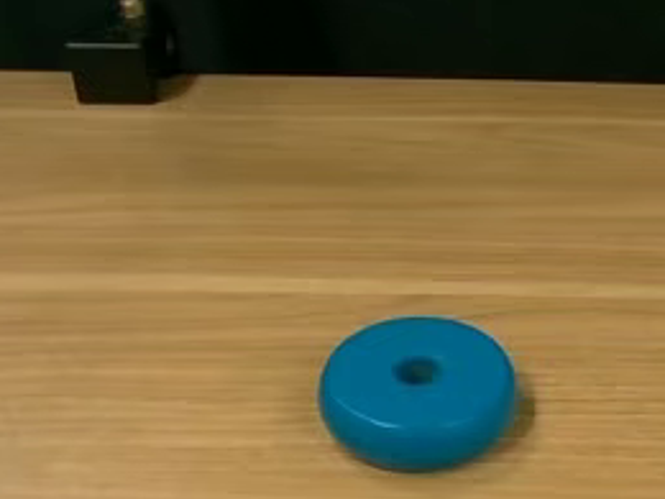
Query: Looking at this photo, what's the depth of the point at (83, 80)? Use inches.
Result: Approximately 23.9 in.
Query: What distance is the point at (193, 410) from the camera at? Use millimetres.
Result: Approximately 362 mm.
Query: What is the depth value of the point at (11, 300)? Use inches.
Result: Approximately 17.0 in.
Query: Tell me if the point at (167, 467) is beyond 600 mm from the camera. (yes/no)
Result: No.
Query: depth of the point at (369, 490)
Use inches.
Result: Approximately 12.5 in.
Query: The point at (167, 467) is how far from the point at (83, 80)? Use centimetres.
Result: Approximately 32.9 cm.
